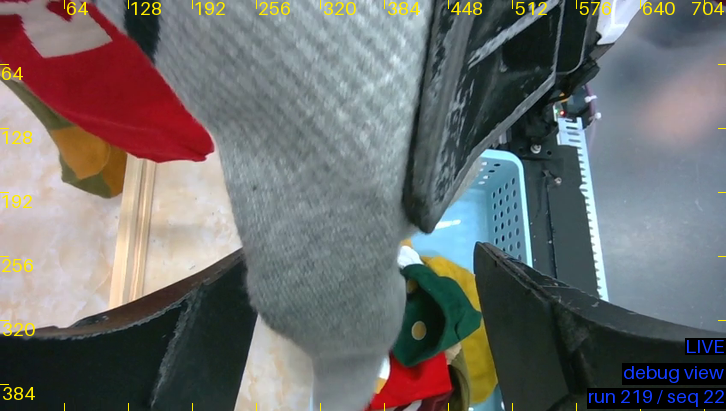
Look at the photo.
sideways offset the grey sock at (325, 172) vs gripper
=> 0.8 centimeters to the left
